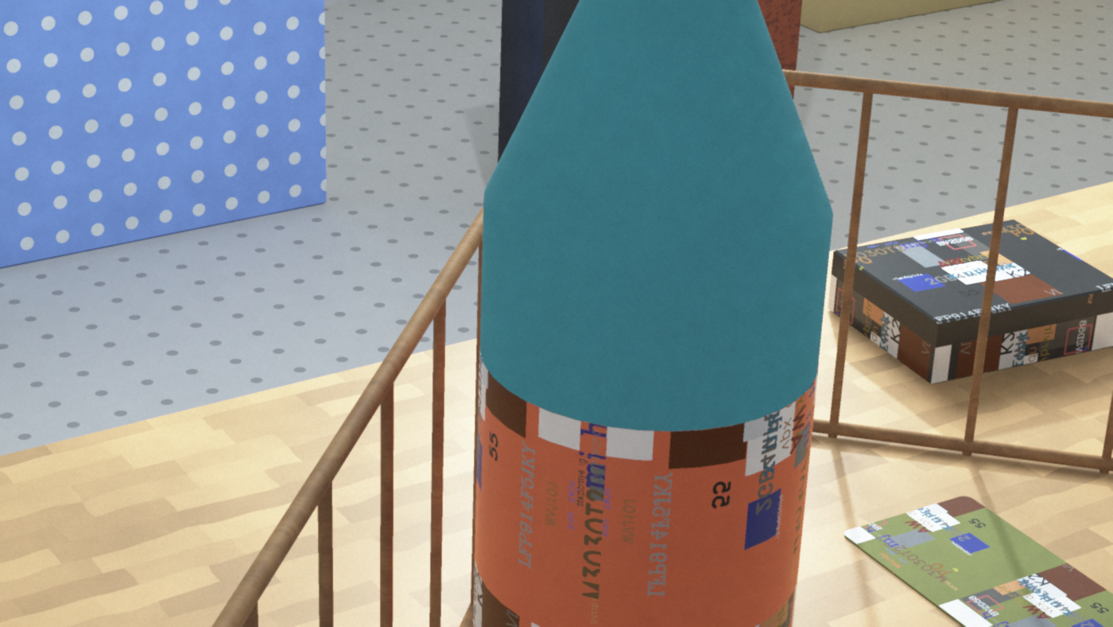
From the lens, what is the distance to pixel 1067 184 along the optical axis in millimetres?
3283

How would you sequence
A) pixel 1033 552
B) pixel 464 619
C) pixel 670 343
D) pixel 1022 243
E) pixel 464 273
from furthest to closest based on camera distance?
pixel 464 273, pixel 1022 243, pixel 1033 552, pixel 464 619, pixel 670 343

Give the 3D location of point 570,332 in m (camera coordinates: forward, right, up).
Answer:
(0.445, 0.003, -0.004)

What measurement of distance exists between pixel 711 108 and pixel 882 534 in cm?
30.3

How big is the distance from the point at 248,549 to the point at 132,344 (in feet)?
6.689

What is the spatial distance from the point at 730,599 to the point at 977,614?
21.3 cm

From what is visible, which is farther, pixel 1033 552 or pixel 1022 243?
pixel 1022 243

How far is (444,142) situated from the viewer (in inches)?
131.95

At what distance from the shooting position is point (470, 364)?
2.649 ft

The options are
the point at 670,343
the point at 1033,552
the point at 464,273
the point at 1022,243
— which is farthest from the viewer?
the point at 464,273

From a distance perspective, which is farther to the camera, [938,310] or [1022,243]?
[1022,243]

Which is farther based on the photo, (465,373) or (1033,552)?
(465,373)

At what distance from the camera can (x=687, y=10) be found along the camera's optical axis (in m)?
0.432

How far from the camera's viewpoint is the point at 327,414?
76.7 cm

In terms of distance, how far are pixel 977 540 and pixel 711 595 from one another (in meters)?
0.256

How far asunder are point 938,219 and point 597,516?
8.997 feet

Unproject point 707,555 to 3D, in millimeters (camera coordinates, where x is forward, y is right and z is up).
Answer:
(465, 33, -52)

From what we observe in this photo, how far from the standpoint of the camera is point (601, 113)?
436 millimetres

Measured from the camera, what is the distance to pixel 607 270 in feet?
1.428

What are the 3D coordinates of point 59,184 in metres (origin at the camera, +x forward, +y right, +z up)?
(2.860, -0.662, 0.171)

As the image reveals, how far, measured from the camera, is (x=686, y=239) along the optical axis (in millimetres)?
433

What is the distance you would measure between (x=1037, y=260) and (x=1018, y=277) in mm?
20

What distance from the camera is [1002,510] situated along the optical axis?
723 mm
